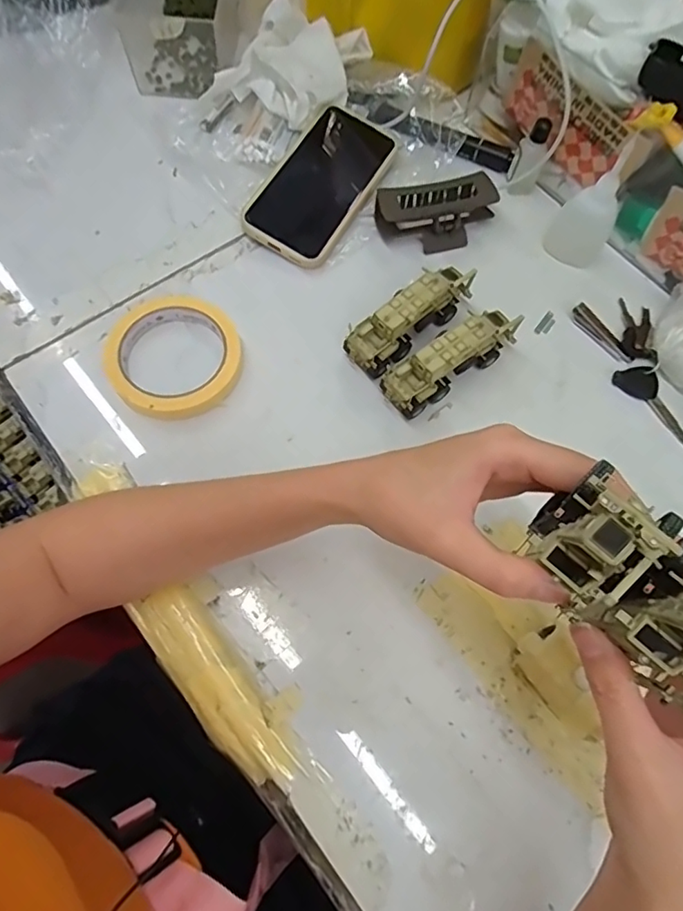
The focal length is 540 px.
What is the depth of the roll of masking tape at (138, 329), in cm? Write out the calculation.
Opposite edges: (101, 357), (242, 356)
Real size across the line of sight ≈ 10.7 cm
Apparent size = √((242 − 101)² + (357 − 356)²) = 141 px
Depth = focal length × real size ÷ apparent size = 540 × 10.7 ÷ 141 = 41.0 cm
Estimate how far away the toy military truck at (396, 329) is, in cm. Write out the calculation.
Opposite edges: (357, 365), (474, 270)
Real size across the line of sight ≈ 11.7 cm
Apparent size = √((474 − 357)² + (365 − 270)²) = 151 px
Depth = focal length × real size ÷ apparent size = 540 × 11.7 ÷ 151 = 41.8 cm
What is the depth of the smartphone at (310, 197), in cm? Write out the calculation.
Opposite edges: (367, 122), (274, 251)
Real size across the line of sight ≈ 14.1 cm
Apparent size = √((367 − 274)² + (251 − 122)²) = 159 px
Depth = focal length × real size ÷ apparent size = 540 × 14.1 ÷ 159 = 47.9 cm
